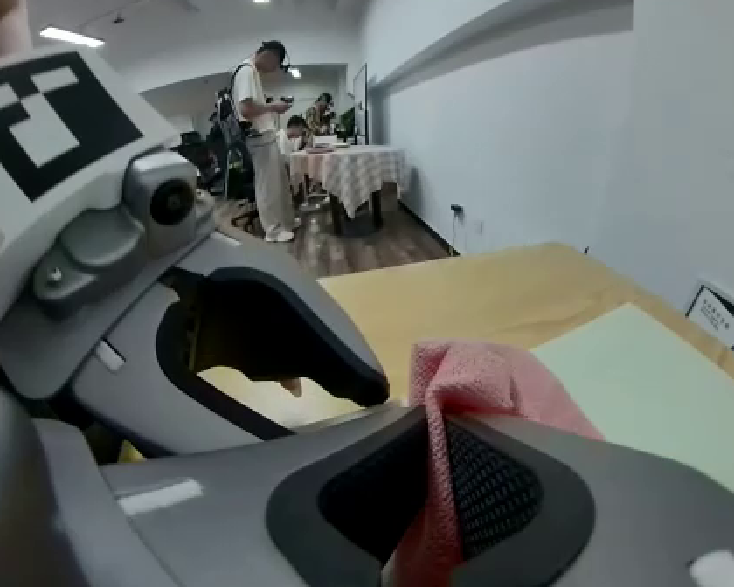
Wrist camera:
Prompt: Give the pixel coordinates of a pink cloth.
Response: (483, 381)

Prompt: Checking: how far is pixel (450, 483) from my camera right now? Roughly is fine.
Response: 93mm

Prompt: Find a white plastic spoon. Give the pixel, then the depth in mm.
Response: not in this picture

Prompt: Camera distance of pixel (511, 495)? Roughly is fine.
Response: 58mm

